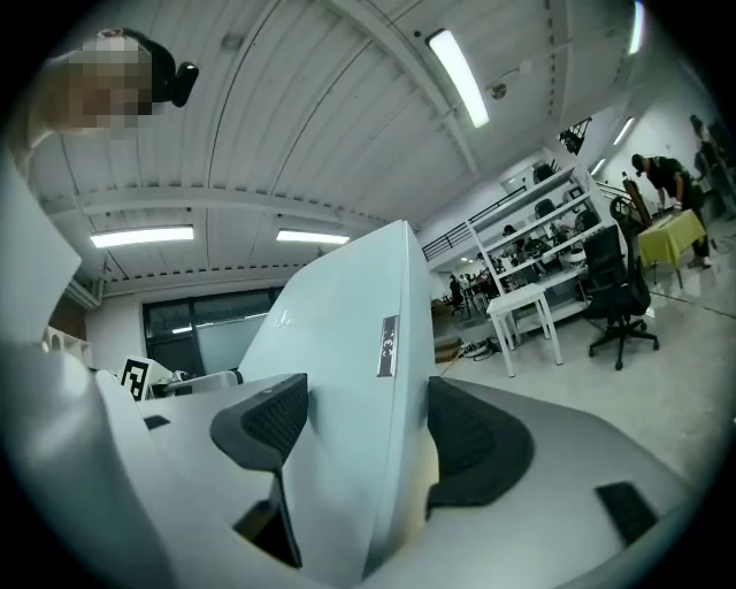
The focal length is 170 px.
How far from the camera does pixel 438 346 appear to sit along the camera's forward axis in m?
3.248

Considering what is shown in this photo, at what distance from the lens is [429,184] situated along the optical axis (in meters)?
2.780

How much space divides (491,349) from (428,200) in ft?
9.933

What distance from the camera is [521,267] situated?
1.896m

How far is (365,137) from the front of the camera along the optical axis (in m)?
1.588

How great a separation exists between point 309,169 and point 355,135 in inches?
26.13

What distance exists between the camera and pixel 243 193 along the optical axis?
1630mm

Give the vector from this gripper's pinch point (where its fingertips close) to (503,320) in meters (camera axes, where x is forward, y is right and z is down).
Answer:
(1.905, 1.889, 0.330)

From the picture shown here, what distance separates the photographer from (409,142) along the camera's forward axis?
179.9cm

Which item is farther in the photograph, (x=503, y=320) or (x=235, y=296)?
(x=235, y=296)

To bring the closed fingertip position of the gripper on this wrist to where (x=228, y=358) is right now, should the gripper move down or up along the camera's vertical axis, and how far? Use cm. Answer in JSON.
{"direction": "down", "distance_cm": 125.2}

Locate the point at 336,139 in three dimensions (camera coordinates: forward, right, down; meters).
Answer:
(1.515, -0.315, -1.649)

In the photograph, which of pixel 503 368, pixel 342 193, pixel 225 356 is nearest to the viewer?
pixel 503 368

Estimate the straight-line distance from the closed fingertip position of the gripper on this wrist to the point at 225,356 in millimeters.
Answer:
4039

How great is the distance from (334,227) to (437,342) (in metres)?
3.081

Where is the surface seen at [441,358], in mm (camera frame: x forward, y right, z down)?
(2837, 1334, 1167)

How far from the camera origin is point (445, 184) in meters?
2.901

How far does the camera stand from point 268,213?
7.140 ft

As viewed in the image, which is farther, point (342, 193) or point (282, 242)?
point (282, 242)

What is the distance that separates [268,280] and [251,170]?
2545mm

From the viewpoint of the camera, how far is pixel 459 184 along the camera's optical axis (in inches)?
111.95

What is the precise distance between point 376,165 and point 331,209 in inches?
37.50

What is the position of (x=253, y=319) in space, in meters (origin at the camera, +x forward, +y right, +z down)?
(3.452, -2.474, 0.593)

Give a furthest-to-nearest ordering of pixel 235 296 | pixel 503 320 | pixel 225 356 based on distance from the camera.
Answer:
pixel 235 296
pixel 225 356
pixel 503 320

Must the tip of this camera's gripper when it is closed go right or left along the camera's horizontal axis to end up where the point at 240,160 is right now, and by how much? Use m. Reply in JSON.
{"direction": "left", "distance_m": 1.250}

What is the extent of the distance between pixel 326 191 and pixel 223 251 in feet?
6.558

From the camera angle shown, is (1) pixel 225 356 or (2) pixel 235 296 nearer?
(1) pixel 225 356
